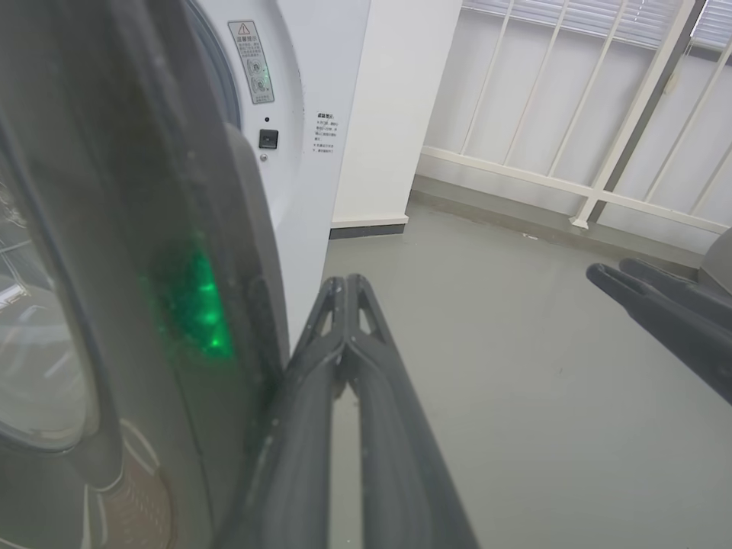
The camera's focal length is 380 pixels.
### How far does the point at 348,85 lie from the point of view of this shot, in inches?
16.8

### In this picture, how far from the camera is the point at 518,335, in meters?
1.046

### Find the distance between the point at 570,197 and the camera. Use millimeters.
1778

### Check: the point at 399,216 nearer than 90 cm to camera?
no

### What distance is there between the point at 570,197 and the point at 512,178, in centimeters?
28.3

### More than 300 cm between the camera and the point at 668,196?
no

